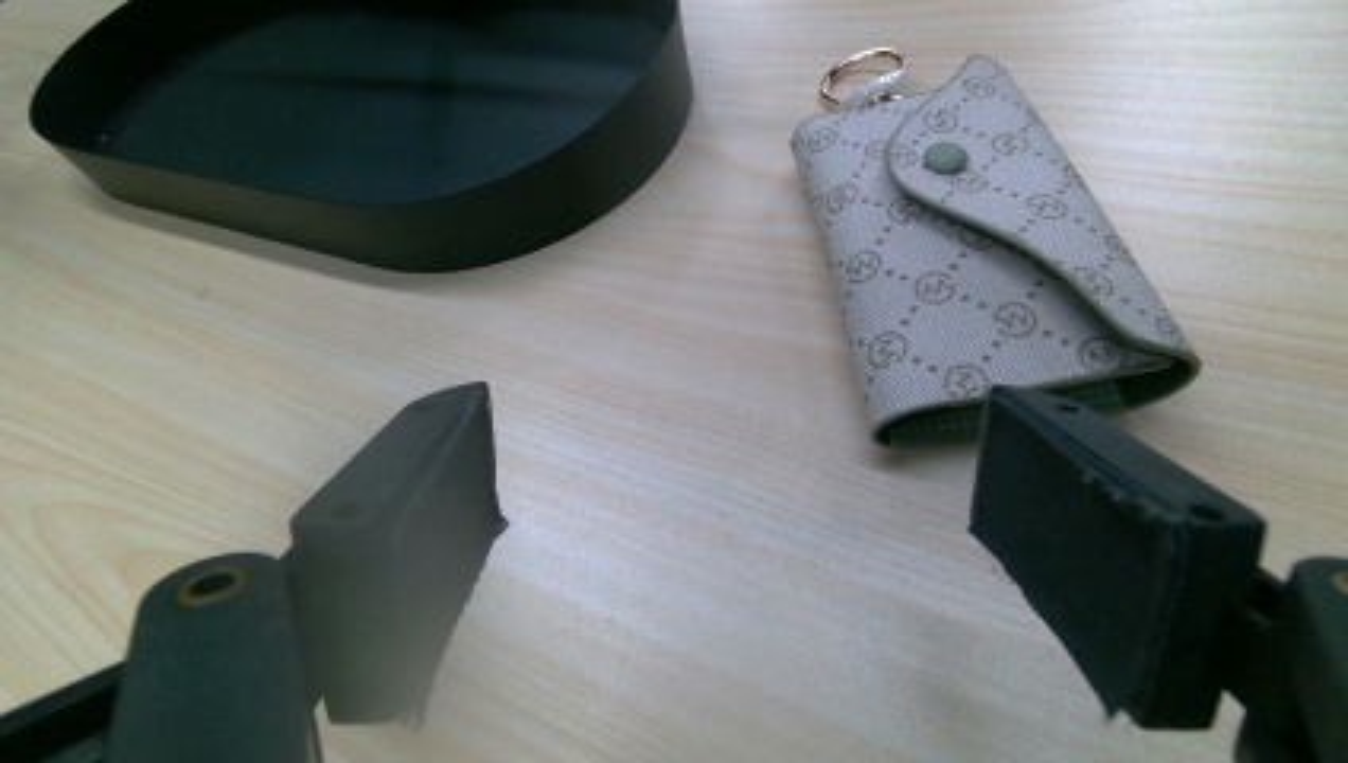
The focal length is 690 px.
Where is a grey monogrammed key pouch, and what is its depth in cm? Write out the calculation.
Position in the image: (993, 290)
Endpoints: (839, 292), (1105, 218)
Span in pixels = √((1105 - 839)² + (292 - 218)²) = 276 px
True span ≈ 6.0 cm
Distance from the camera = focal length · true span / span in pixels = 690 · 6.0 / 276 = 15.0 cm
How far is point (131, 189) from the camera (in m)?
0.265
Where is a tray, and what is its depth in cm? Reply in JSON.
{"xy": [395, 135], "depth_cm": 26.7}
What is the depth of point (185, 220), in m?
0.266
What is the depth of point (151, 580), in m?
0.176
